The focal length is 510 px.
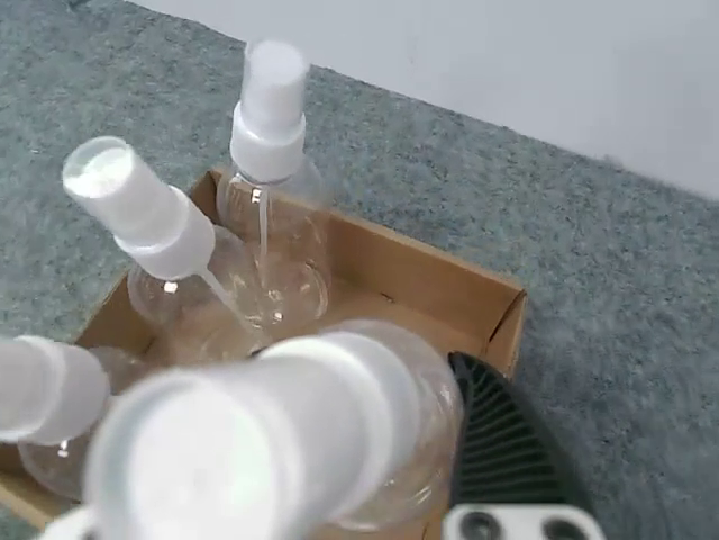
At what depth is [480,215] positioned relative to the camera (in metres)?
0.307

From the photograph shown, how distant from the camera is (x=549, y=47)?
0.282 meters

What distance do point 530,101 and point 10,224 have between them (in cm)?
31.2

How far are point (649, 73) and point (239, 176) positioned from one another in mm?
229

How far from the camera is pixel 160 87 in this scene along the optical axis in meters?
0.348

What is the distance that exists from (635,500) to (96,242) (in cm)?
30.0

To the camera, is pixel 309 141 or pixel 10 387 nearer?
pixel 10 387

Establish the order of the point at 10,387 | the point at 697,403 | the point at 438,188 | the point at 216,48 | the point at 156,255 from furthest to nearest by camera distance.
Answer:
the point at 216,48 > the point at 438,188 > the point at 697,403 > the point at 156,255 > the point at 10,387

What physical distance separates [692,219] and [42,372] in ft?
1.130

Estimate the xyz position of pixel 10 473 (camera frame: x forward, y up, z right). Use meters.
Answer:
(0.183, -0.074, -0.131)

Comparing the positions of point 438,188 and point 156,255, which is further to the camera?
point 438,188

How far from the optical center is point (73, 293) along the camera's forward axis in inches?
10.47

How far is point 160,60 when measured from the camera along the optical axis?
0.361 metres

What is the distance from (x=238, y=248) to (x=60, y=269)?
142 mm

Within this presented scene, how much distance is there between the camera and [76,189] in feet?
0.388

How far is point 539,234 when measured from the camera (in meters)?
0.302

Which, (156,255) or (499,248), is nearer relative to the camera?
(156,255)

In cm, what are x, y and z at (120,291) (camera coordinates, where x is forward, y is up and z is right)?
(22.1, -0.9, -10.9)

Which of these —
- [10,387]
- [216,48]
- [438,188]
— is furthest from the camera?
[216,48]

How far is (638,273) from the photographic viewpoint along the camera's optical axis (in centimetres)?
29.1

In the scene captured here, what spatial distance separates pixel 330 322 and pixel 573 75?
0.641ft

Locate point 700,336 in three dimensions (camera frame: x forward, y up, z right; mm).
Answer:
(272, -35, 177)

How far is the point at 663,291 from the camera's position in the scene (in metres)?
0.286
